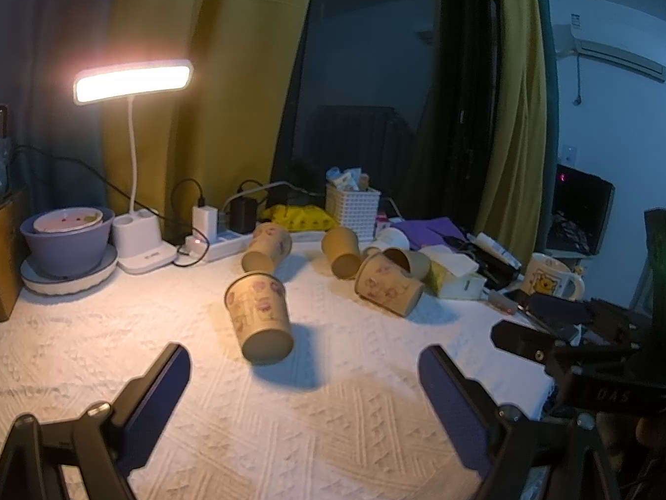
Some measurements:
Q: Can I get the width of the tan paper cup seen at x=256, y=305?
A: The tan paper cup seen at x=256, y=305: about 5.7 cm.
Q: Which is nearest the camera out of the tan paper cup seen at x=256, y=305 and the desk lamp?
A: The tan paper cup, it seems.
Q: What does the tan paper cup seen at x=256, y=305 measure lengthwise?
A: 10.0 cm.
